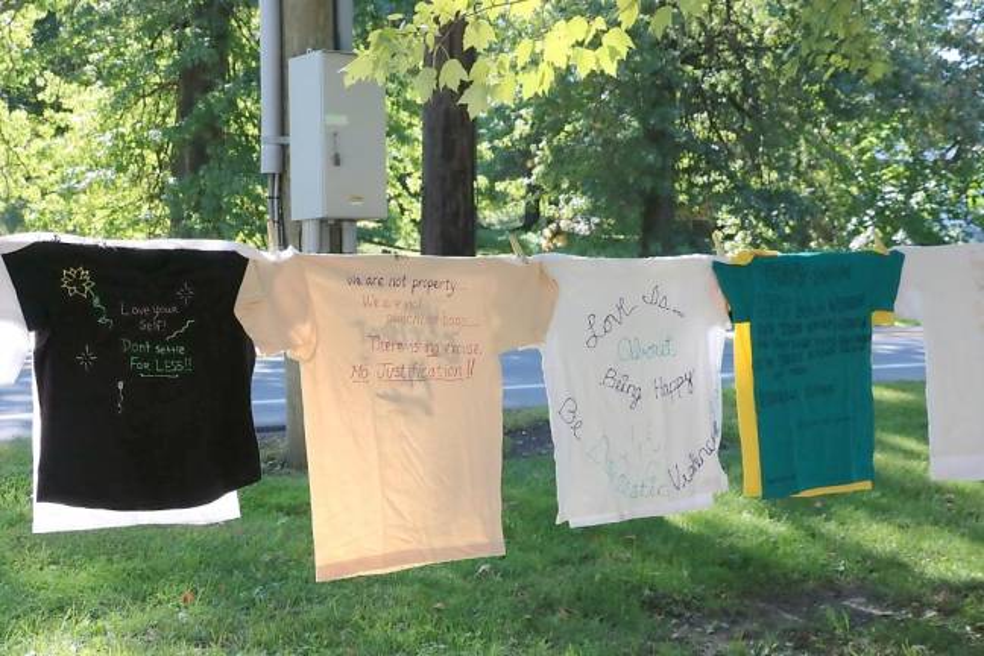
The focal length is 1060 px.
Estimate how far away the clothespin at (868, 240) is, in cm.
485.9
